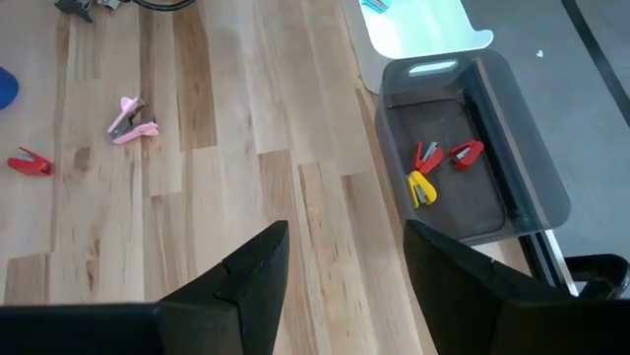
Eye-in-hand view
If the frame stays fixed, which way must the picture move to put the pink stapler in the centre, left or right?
right

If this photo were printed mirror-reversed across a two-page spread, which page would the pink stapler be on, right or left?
right

